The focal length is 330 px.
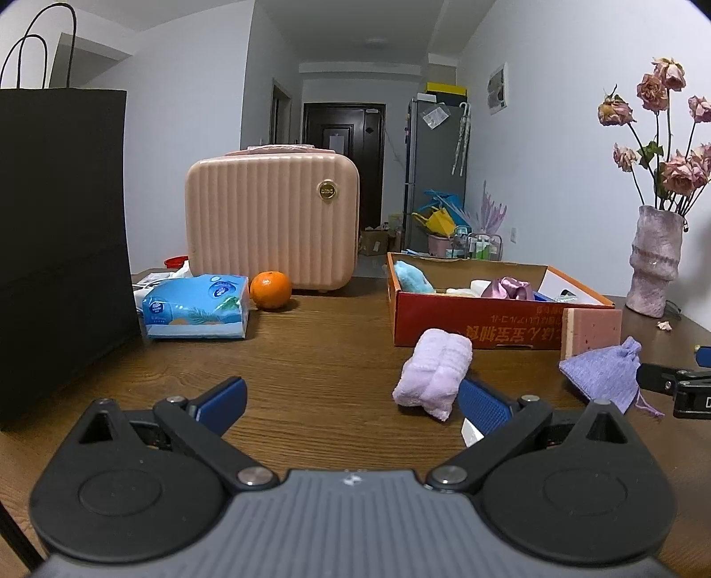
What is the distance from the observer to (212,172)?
0.488m

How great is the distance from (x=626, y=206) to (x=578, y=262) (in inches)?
14.59

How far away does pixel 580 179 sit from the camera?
3.583 ft

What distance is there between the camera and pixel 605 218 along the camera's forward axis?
0.951 metres

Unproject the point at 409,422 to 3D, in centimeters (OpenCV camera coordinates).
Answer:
(4.7, 10.7, 26.8)

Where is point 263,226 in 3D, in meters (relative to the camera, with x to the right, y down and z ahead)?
(-0.147, -0.115, 0.519)

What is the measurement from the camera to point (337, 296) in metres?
0.560

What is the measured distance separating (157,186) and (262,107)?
125.2cm

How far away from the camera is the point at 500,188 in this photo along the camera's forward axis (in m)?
2.032

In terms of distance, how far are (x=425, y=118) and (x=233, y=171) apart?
2.758 m

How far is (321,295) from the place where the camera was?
56.3 cm

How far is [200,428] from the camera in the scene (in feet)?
0.251

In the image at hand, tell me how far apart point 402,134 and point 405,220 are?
1980mm

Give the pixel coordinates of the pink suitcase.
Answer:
[271,222]

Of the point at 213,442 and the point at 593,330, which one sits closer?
the point at 213,442

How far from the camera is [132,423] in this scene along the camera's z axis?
0.079 m

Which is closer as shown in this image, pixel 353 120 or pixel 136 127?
pixel 136 127
